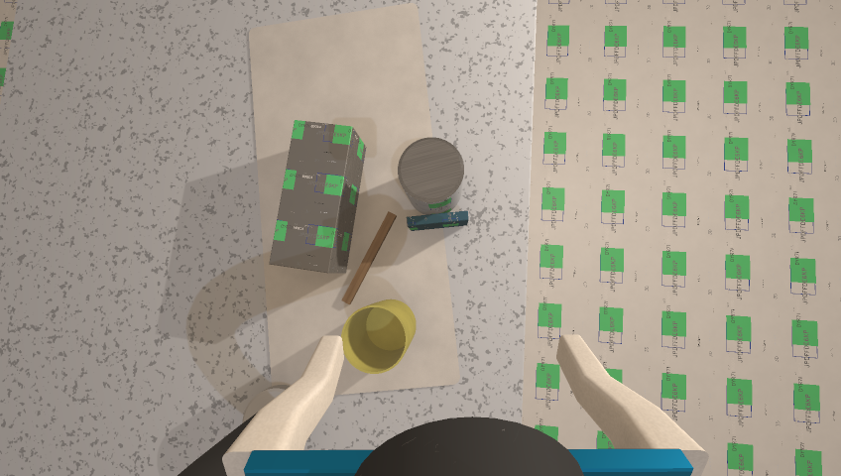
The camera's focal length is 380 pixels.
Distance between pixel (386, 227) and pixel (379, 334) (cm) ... 14.4
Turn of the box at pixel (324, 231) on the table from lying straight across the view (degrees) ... 82
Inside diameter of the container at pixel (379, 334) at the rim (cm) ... 6.7
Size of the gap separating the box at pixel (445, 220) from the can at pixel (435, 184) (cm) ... 0.4
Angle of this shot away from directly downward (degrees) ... 7
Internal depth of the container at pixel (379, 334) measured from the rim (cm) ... 10.8
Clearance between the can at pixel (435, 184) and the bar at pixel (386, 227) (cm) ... 2.6
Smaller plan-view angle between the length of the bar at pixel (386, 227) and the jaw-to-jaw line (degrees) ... 62
